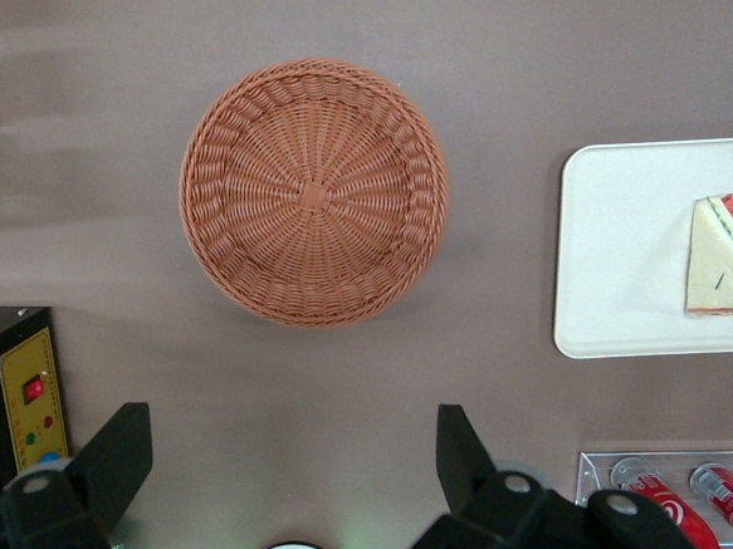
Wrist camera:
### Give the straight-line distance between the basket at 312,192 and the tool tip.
It's 42.7 cm.

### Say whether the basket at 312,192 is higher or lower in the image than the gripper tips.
In the image, the basket at 312,192 appears higher than the gripper tips.

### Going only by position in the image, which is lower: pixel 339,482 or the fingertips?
In the image, pixel 339,482 appears lower than the fingertips.

